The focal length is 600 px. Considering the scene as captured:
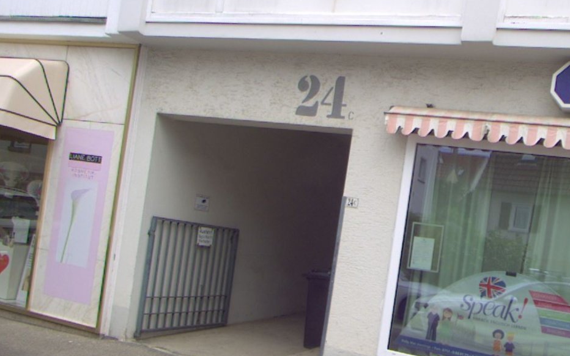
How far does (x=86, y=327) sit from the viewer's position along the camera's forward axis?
744 centimetres

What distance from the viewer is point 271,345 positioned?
316 inches

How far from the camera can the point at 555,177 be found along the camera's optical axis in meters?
5.31

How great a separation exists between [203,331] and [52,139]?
2.97m

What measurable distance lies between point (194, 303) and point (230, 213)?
52.9 inches

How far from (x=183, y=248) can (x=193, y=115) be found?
5.61 feet

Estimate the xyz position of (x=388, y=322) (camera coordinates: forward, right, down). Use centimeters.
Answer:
(575, 101, 136)

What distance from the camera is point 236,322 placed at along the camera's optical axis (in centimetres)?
928

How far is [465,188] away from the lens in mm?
5770

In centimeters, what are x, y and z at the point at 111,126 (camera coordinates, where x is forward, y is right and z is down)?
(775, -200, -55)

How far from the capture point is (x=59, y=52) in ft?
27.4

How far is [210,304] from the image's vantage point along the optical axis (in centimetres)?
863

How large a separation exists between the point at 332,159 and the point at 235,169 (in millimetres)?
3026

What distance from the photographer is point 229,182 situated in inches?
348

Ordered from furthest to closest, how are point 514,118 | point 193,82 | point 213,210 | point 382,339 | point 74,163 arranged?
point 213,210
point 74,163
point 193,82
point 382,339
point 514,118

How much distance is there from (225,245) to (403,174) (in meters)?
3.72

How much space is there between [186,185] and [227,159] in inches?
36.5

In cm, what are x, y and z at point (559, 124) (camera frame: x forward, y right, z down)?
(500, 237, -46)

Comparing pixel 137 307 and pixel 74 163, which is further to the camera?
pixel 74 163

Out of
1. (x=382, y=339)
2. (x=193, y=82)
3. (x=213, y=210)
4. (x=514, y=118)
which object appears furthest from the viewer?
(x=213, y=210)

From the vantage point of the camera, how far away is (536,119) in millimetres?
5179

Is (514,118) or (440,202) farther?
(440,202)

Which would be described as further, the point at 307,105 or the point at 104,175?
the point at 104,175
